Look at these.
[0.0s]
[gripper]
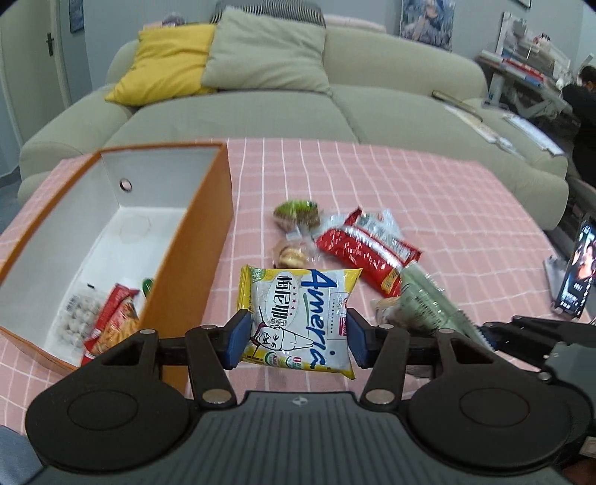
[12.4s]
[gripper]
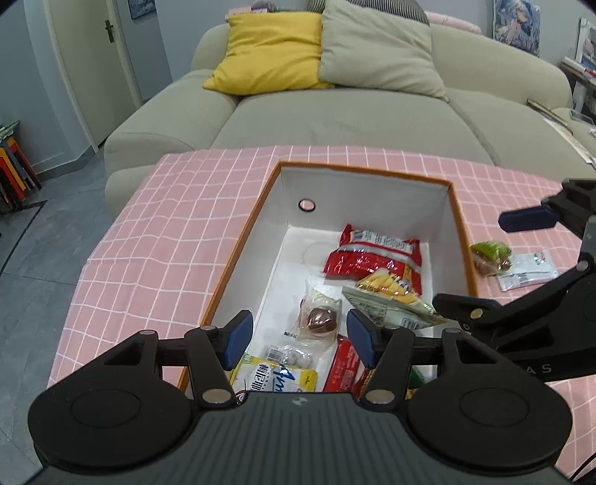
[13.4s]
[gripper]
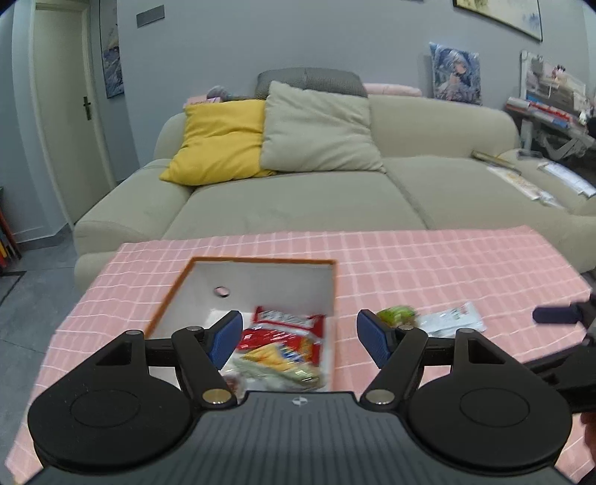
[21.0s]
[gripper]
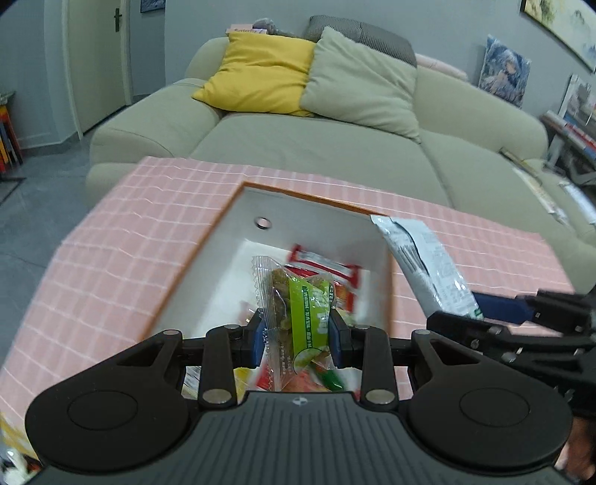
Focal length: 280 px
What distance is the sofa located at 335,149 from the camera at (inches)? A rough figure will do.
29

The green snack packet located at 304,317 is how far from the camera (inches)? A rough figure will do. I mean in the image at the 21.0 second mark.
5

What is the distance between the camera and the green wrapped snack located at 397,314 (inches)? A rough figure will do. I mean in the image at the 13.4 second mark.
15

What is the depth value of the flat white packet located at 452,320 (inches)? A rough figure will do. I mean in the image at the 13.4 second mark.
15

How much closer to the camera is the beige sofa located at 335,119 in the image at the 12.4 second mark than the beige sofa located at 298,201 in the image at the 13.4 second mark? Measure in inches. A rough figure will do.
6

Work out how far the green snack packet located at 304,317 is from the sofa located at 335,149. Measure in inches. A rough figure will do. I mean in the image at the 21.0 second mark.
27

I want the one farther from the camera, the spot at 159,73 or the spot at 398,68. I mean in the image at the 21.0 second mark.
spot at 159,73

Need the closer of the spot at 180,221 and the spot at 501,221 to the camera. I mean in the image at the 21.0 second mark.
spot at 180,221

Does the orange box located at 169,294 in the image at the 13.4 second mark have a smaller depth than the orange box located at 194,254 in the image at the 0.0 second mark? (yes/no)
no

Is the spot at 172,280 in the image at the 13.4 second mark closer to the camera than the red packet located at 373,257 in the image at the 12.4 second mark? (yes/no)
no

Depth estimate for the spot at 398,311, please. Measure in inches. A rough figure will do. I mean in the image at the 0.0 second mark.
7

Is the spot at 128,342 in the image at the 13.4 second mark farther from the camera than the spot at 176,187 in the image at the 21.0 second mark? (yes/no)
no

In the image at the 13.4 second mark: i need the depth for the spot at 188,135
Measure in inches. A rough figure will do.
40

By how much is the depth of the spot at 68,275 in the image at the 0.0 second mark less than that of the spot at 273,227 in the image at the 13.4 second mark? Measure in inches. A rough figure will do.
16

